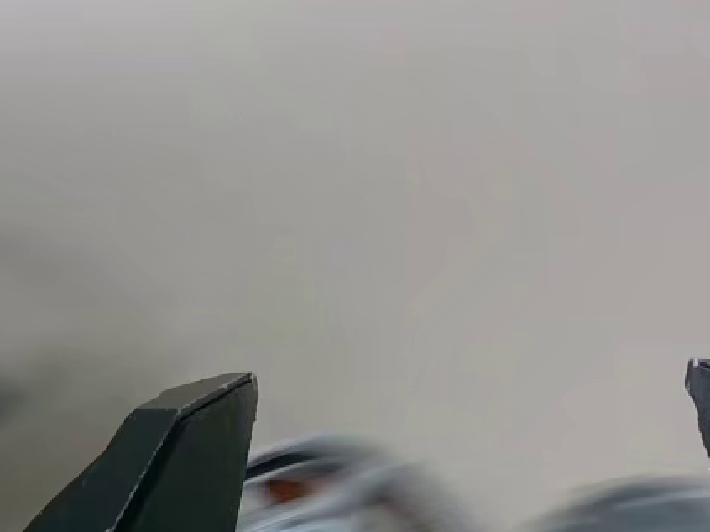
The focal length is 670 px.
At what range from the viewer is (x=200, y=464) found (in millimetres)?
80

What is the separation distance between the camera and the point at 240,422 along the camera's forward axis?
97 millimetres

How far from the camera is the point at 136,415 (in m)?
0.080

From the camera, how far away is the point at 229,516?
0.089 metres

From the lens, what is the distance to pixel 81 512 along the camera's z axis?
64mm

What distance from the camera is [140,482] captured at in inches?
2.66

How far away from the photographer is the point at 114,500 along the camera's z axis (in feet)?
0.214

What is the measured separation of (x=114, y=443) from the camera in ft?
0.245
